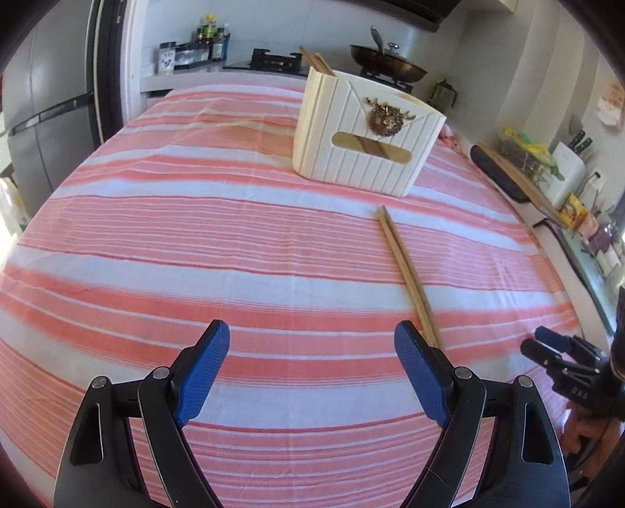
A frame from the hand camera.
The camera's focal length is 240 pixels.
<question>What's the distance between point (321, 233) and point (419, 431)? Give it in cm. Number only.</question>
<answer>17.9</answer>
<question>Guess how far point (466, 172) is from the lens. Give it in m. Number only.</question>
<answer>0.473</answer>
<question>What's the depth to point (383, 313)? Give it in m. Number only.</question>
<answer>0.174</answer>
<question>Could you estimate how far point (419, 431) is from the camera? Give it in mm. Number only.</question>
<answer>116</answer>
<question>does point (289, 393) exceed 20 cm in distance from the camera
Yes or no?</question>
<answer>no</answer>
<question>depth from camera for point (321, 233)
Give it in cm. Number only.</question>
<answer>21.5</answer>
